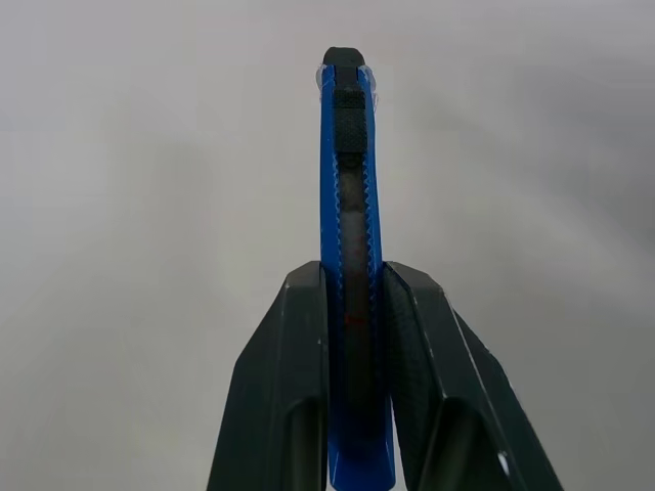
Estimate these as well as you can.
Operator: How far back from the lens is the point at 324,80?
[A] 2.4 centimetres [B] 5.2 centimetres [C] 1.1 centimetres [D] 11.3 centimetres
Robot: D
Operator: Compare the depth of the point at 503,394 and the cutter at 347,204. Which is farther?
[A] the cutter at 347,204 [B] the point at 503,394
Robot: A
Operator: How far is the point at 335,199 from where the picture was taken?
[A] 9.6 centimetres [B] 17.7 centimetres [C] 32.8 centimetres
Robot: A
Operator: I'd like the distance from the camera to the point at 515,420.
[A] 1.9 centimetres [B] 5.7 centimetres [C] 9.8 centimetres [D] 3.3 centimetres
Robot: B
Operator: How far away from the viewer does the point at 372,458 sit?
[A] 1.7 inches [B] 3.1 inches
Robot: B
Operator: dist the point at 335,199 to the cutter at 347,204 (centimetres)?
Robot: 0.3 centimetres
